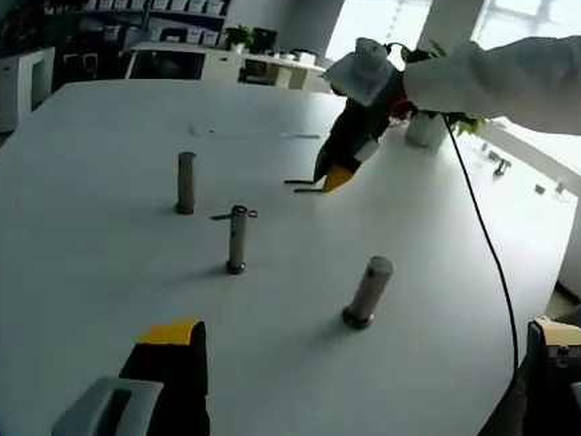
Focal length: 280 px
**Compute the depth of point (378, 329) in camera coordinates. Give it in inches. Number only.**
8.8

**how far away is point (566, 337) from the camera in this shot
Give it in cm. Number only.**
5.8

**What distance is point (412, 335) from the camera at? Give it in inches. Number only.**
8.7

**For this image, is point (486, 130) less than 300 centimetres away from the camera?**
Yep.

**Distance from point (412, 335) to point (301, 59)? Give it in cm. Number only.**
400.2

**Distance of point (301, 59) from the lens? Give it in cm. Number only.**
350.5

